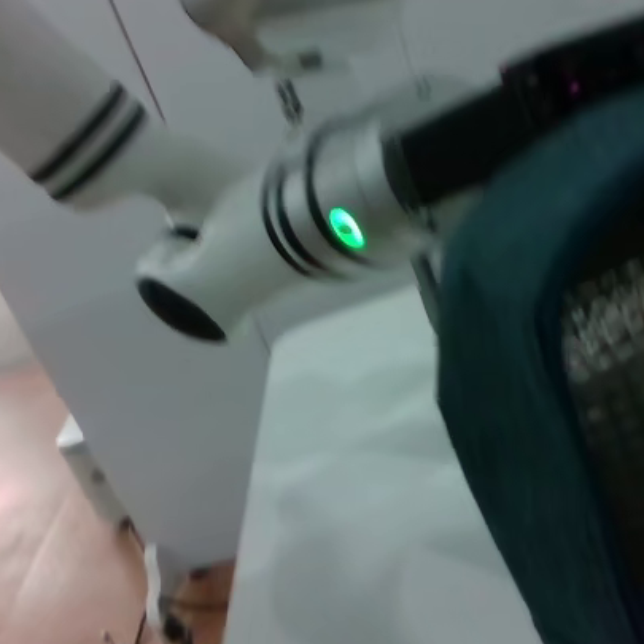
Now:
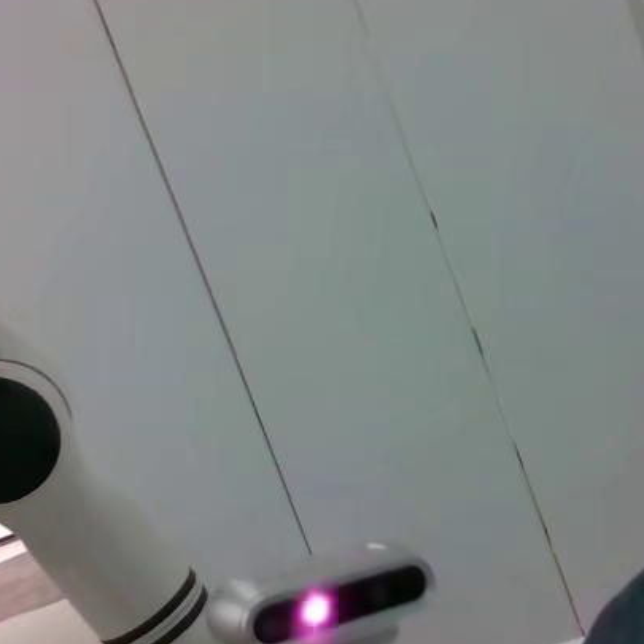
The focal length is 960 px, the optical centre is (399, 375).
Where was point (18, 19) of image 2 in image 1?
out of view
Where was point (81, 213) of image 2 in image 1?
out of view
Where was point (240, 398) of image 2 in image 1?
[113, 42]
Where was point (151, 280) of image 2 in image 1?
out of view
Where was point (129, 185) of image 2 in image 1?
out of view
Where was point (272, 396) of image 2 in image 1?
[149, 40]
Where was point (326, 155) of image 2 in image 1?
out of view
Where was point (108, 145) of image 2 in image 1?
out of view
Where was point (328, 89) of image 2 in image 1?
out of view
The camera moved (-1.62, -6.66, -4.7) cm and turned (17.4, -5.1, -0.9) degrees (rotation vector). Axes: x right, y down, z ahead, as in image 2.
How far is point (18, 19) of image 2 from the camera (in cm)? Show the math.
In image 1: out of view, so can't triangulate
Estimated depth ≈ 131.7 cm
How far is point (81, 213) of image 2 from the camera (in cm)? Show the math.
In image 1: out of view, so can't triangulate
Estimated depth ≈ 133.6 cm
